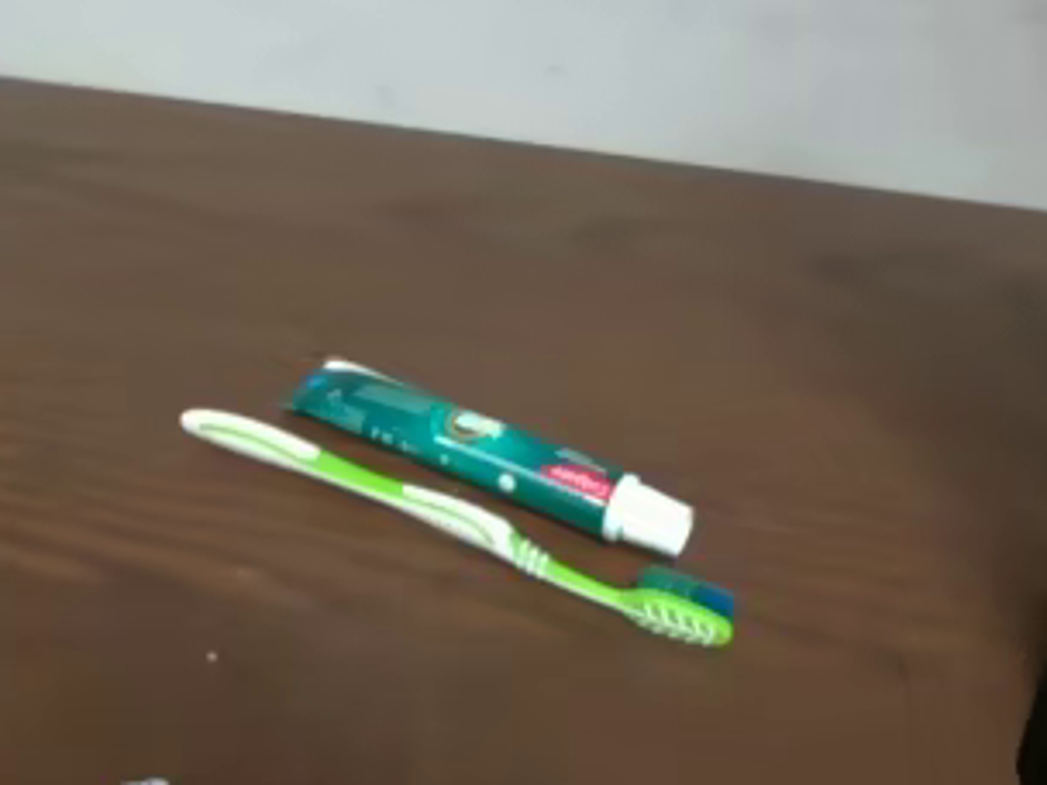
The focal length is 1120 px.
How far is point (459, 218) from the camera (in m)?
0.533
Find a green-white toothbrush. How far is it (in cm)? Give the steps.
Pixel: (676, 607)
Edges: (182, 428), (730, 625)
Apparent size = √((730 − 182)² + (625 − 428)²) = 582 px
Real size ≈ 18.4 cm
Depth = focal length × real size ÷ apparent size = 1120 × 18.4 ÷ 582 = 35.4 cm
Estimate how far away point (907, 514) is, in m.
0.385
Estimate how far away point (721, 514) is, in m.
0.374
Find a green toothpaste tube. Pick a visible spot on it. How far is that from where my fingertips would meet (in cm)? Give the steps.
Where the fingertips would meet: at (456, 719), depth ≈ 9.5 cm
Green toothpaste tube: at (463, 442), depth ≈ 36.4 cm
Forward = object depth − fingertip depth = 36.4 − 9.5 = 26.9 cm
Right of the fingertips ≈ 0.0 cm
Down from the fingertips ≈ 0.5 cm
Straight-line distance = √(forward² + right² + down²) = √(26.9² + 0.0² + 0.5²) = 26.9 cm
